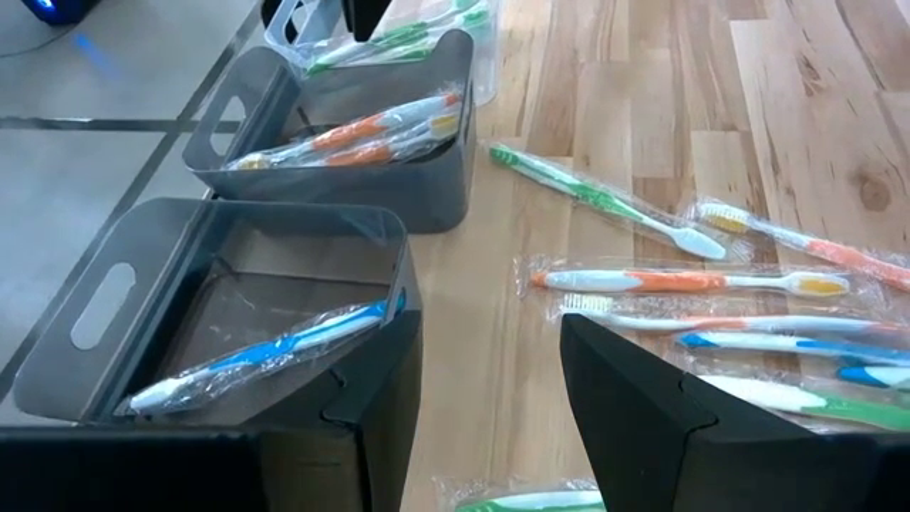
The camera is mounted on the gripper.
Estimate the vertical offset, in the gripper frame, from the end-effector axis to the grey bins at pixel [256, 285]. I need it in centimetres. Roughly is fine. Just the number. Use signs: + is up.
-8
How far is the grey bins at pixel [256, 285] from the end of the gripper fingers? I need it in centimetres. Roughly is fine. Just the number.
30
